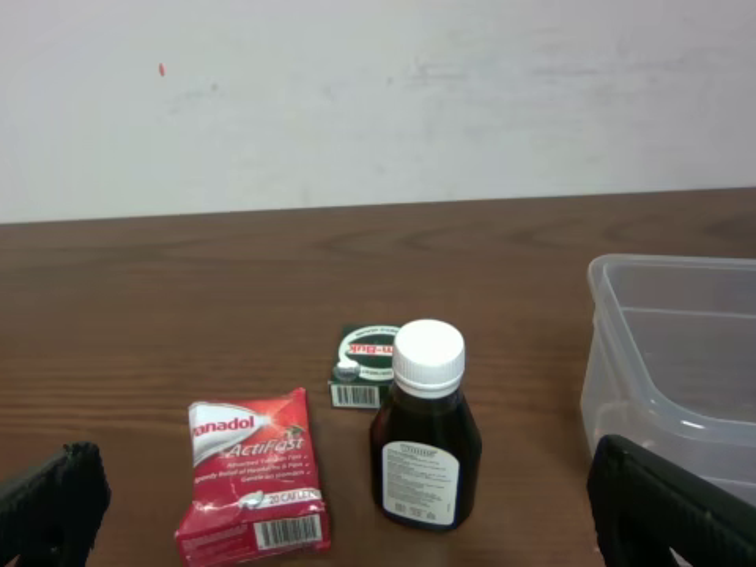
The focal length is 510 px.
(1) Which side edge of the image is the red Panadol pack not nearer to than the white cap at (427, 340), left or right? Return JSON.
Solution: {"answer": "right"}
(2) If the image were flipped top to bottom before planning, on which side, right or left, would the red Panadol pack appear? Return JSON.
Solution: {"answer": "left"}
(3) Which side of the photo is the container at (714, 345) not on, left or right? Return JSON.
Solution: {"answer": "left"}
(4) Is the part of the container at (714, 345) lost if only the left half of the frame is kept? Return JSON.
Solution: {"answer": "yes"}
